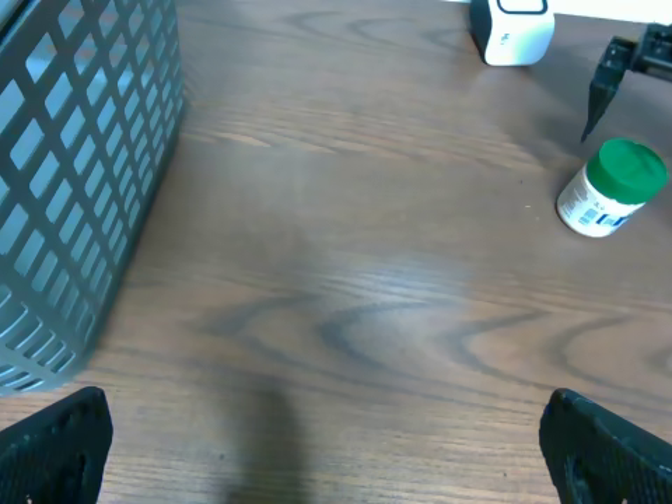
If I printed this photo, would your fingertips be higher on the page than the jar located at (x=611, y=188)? No.
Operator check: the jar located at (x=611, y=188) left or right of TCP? Right.
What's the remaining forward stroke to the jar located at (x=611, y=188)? Approx. 34.0 cm.
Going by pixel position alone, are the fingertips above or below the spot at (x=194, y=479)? Above.
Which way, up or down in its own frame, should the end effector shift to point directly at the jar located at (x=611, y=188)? Down.
